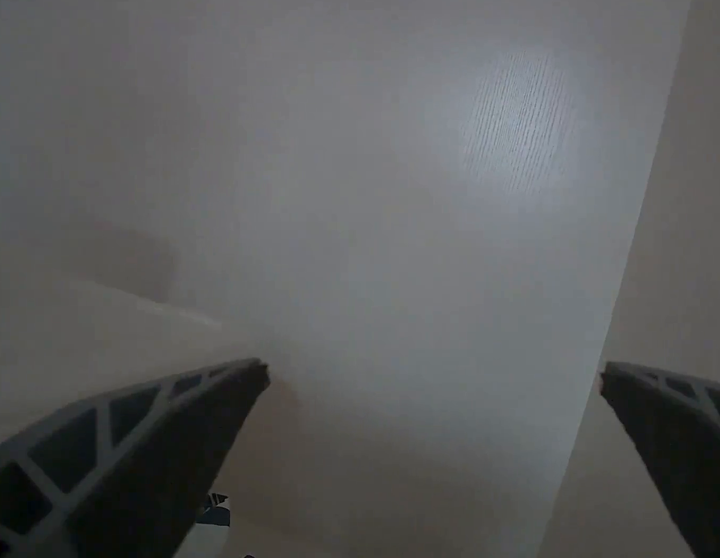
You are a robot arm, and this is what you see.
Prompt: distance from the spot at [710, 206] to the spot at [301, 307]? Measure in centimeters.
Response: 40.4

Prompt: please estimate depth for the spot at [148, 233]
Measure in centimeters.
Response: 60.7

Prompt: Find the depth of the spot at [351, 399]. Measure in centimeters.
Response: 56.0

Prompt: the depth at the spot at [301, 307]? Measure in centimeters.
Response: 56.8

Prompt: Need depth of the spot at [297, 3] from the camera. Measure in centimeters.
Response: 55.6

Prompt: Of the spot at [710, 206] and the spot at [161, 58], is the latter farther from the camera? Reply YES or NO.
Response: YES

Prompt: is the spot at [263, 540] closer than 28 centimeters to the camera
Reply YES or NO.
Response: NO

